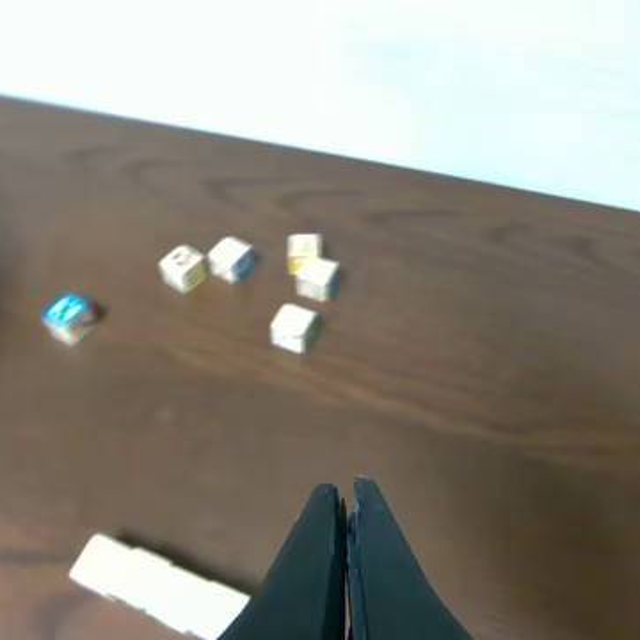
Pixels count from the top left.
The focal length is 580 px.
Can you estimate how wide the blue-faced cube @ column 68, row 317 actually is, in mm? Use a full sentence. Side to side, the width of the blue-faced cube @ column 68, row 317 is about 44 millimeters.
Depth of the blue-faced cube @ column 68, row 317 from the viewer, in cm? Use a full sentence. The depth of the blue-faced cube @ column 68, row 317 is 52.3 centimeters.
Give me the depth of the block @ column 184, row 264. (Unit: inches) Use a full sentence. Measured from the camera, the block @ column 184, row 264 is 22.4 inches away.
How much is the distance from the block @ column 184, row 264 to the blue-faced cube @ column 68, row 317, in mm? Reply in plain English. Straight-line distance, the block @ column 184, row 264 to the blue-faced cube @ column 68, row 317: 117 millimeters.
